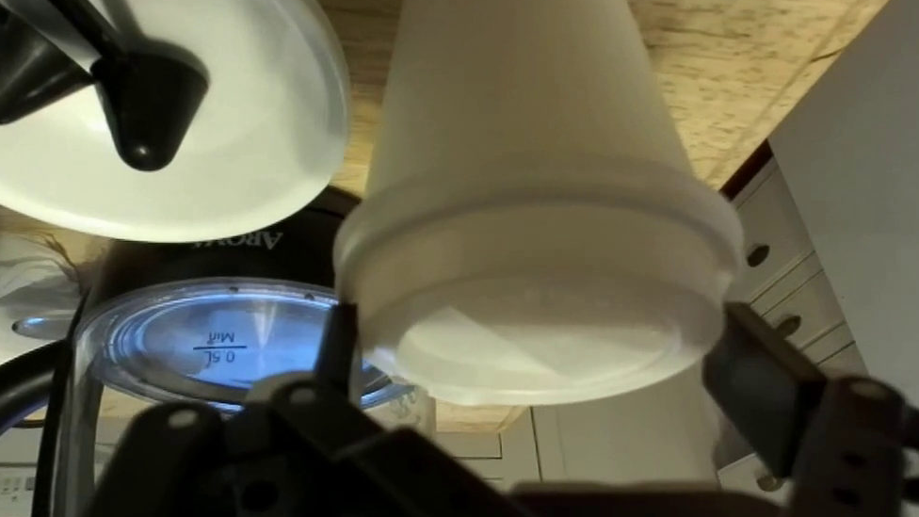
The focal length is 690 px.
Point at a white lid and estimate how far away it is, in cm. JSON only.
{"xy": [546, 270], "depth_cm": 12.1}
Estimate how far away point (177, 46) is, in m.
0.23
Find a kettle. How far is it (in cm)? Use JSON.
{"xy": [224, 345], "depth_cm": 29.7}
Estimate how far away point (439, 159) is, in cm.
14.0
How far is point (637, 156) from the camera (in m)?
0.13
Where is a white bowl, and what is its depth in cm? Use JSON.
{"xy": [253, 121], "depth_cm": 24.7}
